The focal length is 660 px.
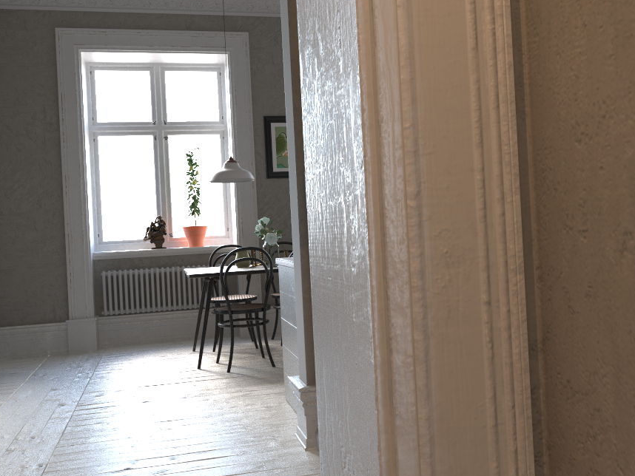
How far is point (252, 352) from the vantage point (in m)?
5.57

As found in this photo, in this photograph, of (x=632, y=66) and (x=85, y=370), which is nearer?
(x=632, y=66)

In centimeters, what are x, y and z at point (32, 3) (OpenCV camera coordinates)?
(-258, -213, 593)

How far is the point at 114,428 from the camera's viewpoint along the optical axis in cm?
357

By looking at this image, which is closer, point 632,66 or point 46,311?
point 632,66

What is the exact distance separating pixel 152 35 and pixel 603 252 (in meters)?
6.01

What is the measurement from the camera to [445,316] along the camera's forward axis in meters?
0.87

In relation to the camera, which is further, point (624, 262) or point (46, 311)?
point (46, 311)

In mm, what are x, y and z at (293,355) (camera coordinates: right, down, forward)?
(-133, 650, 3649)

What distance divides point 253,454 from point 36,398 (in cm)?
205

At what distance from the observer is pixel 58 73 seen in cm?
596

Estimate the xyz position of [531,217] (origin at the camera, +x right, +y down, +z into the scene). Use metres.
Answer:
(0.31, -0.03, 0.94)

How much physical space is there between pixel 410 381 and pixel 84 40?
5981mm

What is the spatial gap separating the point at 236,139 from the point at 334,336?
5.45 metres

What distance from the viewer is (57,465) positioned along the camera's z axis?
3030mm

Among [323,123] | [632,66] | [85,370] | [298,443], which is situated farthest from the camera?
[85,370]

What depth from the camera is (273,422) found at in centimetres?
352

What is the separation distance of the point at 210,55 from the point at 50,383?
3362 mm

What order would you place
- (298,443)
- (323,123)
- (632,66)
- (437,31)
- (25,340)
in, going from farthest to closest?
(25,340)
(298,443)
(323,123)
(437,31)
(632,66)

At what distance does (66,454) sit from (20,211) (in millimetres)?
3365

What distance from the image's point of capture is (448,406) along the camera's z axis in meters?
0.87

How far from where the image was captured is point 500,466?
89cm

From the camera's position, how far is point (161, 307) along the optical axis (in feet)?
20.9
